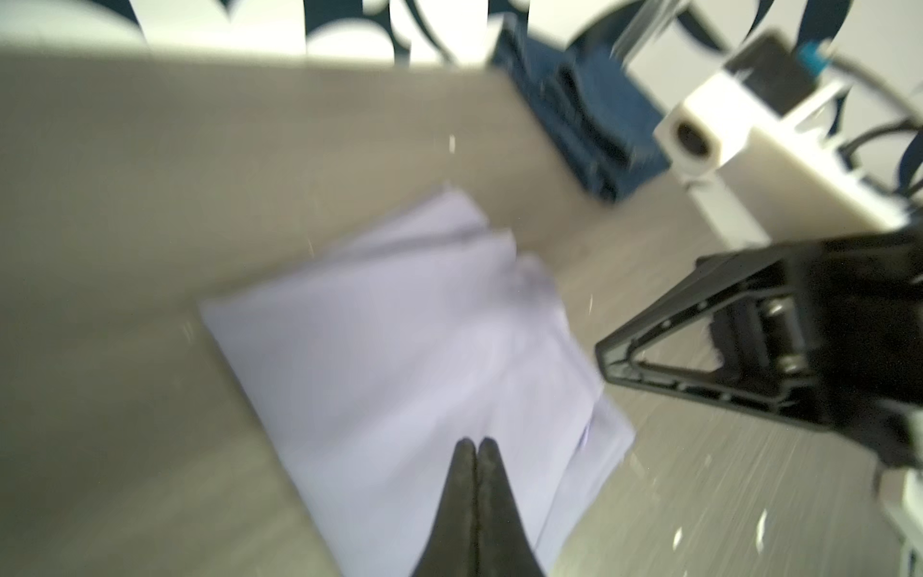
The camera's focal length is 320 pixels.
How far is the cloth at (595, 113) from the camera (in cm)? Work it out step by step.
True size ≈ 23.1 cm
Edge pixels: (544, 44), (645, 181)
Apparent size = √((645 − 544)² + (181 − 44)²) = 170 px
Depth = focal length × true size ÷ apparent size = 320 × 23.1 ÷ 170 = 43.5 cm
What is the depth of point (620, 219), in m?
0.405
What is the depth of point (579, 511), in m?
0.236
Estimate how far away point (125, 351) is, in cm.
17.3
